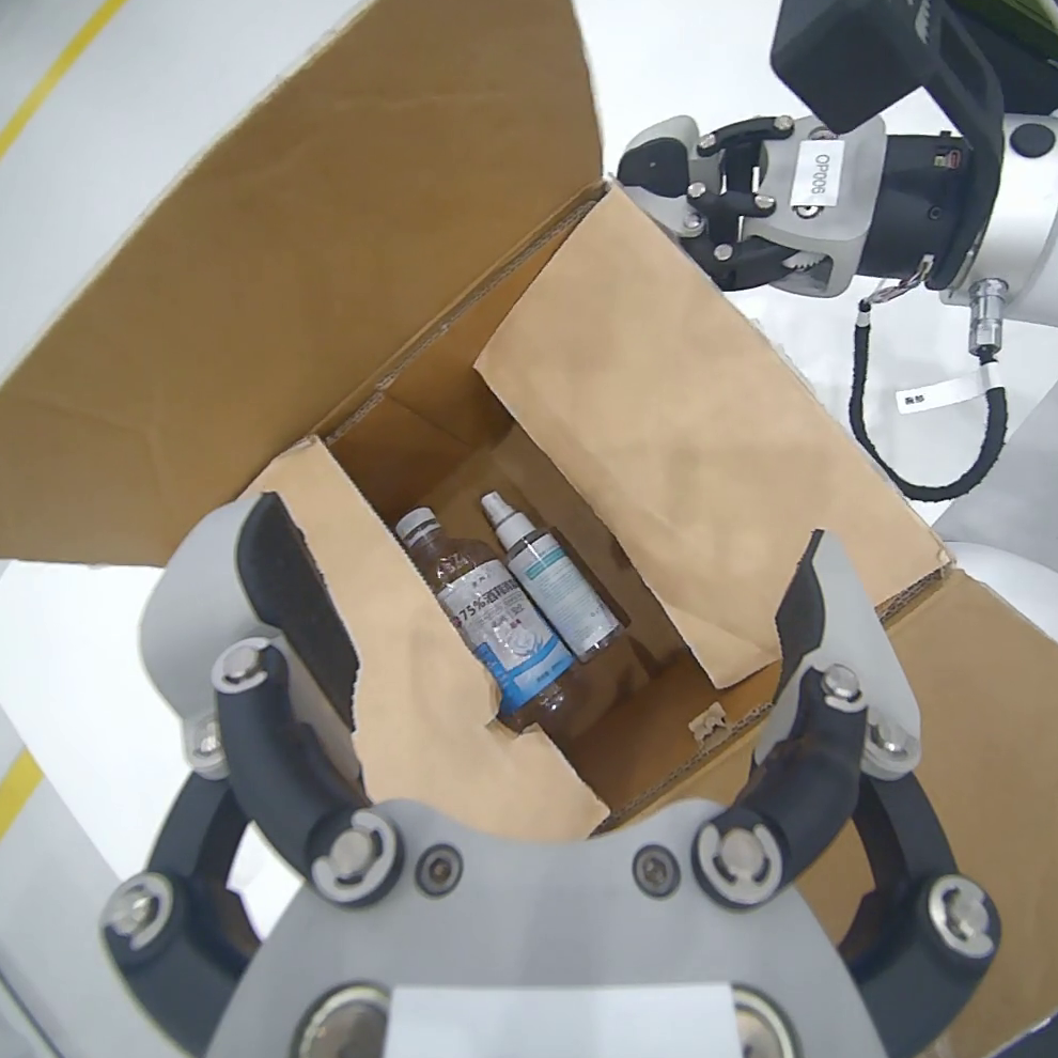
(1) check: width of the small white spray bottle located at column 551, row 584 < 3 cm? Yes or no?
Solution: no
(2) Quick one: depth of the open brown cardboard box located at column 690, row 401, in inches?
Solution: 9.6 in
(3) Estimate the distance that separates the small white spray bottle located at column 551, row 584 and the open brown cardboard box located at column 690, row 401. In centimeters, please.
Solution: 17.0 cm
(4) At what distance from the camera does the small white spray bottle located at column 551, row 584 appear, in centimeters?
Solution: 36.2 cm
